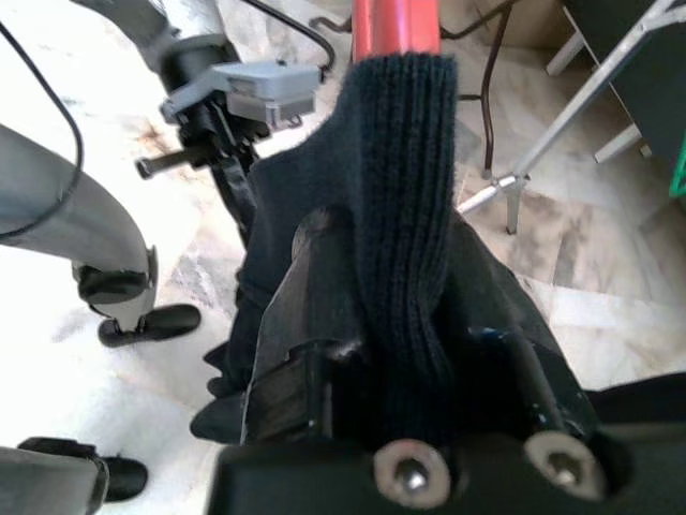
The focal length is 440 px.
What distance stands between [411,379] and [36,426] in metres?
0.934

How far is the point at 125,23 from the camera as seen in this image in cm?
26.9

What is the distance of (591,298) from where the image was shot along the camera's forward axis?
3.850 ft

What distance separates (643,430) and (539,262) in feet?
4.025

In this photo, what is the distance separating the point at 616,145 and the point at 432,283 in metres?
1.565

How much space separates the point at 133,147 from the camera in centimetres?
101.5

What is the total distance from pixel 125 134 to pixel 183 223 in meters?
0.272

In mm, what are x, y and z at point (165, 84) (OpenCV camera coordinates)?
(-121, -115, 293)

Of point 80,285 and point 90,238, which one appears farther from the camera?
point 80,285

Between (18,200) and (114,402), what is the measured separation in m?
0.586

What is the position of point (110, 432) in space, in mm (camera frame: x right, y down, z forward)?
(-421, 328, 781)

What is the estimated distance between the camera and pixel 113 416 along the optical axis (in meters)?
0.792

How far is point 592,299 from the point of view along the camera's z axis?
117.4cm

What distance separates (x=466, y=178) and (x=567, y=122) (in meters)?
0.431

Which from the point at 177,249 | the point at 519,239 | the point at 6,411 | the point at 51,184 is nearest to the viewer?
the point at 51,184

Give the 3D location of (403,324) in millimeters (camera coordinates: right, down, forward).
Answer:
(9, 10, 61)

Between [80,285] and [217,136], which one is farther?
[80,285]

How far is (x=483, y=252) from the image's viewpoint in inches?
3.01

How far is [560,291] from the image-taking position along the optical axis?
1.158 metres

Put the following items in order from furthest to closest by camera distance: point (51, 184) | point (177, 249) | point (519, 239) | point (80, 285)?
point (519, 239) > point (177, 249) > point (80, 285) > point (51, 184)

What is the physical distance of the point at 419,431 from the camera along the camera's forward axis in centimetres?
6.4

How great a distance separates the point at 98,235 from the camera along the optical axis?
439mm

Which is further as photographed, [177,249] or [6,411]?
[177,249]
